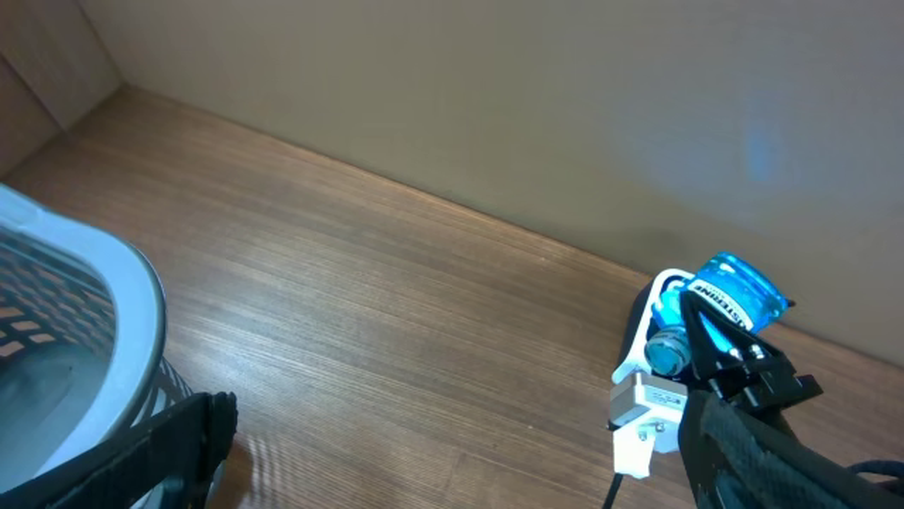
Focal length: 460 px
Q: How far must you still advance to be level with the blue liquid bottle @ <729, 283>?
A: Approx. 27.5 cm.
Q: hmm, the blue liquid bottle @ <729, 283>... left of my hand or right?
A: Right, no doubt.
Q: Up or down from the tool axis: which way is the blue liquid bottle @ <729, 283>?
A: It's down in the gripper's frame.
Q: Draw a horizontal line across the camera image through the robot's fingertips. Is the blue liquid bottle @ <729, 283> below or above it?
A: In the camera image, the blue liquid bottle @ <729, 283> is above the robot's fingertips.
